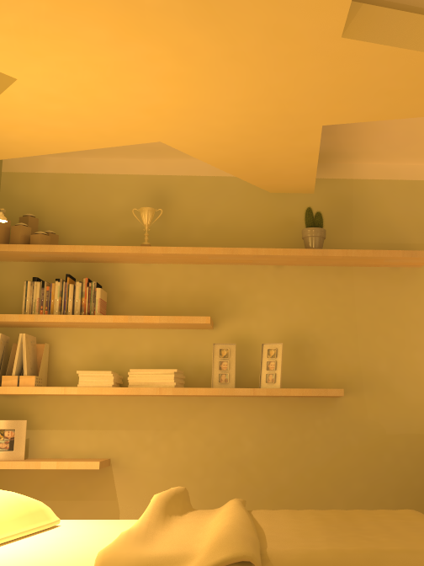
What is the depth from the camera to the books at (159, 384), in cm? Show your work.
Edges: (128, 384), (184, 384)
Real size across the view ~ 32.2 cm
Size in pixels = 184 - 128 = 56 px
Focal length ~ 750 px
Distance from the camera = focal length * real size / size in pixels = 750 * 32.2 / 56 = 431.3 cm
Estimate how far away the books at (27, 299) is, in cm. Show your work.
Edges: (30, 280), (26, 313)
Real size across the view ~ 19.3 cm
Size in pixels = sqrt((30 - 26)**2 + (313 - 280)**2) = 33 px
Distance from the camera = focal length * real size / size in pixels = 750 * 19.3 / 33 = 438.6 cm
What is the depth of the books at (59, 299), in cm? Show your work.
Edges: (60, 278), (56, 314)
Real size across the view ~ 20.9 cm
Size in pixels = sqrt((60 - 56)**2 + (314 - 278)**2) = 36 px
Distance from the camera = focal length * real size / size in pixels = 750 * 20.9 / 36 = 435.4 cm
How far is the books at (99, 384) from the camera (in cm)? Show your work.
Edges: (77, 384), (121, 384)
Real size across the view ~ 25.1 cm
Size in pixels = 121 - 77 = 44 px
Distance from the camera = focal length * real size / size in pixels = 750 * 25.1 / 44 = 427.8 cm
